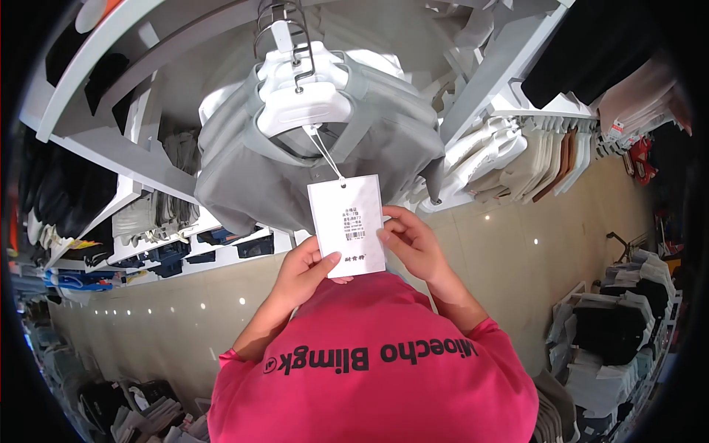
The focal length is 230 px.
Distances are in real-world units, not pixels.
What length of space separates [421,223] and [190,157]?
69.2 centimetres

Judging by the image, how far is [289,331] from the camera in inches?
10.26

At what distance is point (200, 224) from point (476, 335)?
73.9cm

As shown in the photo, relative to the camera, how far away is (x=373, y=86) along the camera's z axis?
31.5 centimetres

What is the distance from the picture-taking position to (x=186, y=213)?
548mm

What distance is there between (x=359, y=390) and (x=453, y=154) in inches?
25.74

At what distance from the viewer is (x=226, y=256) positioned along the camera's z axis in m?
1.26

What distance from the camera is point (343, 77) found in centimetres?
26.7

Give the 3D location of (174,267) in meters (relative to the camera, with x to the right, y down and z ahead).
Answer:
(-1.241, 0.343, 1.158)

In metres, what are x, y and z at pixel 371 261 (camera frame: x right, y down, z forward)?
(0.021, 0.060, 0.313)

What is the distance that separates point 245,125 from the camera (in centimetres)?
27.0

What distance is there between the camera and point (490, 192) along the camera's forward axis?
1.21m

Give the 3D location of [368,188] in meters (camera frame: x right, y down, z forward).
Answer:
(0.015, -0.037, 0.286)

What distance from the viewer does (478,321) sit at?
0.32m

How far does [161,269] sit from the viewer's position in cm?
113.4

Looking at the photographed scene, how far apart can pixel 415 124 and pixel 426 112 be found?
55 mm

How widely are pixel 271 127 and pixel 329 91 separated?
84 millimetres

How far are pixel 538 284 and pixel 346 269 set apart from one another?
1823 mm
